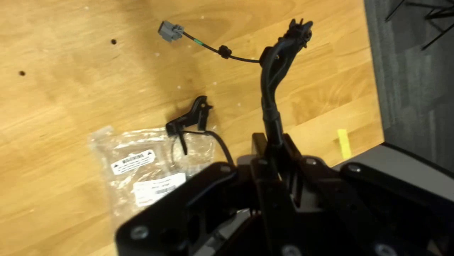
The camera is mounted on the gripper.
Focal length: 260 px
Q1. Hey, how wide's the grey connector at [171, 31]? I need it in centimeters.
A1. 4.2 cm

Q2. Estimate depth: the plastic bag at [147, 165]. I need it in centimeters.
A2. 53.5 cm

